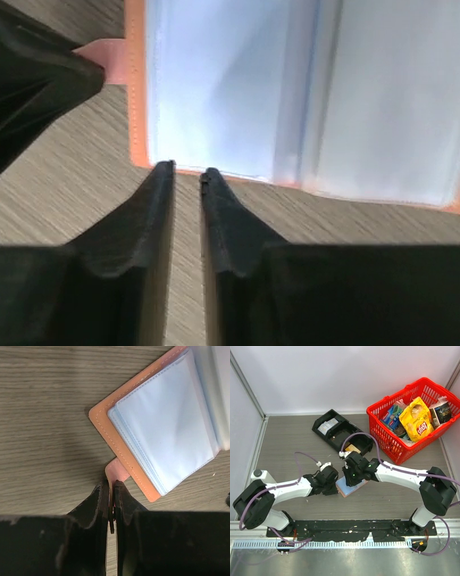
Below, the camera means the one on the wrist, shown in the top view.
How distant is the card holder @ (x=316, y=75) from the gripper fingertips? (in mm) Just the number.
71

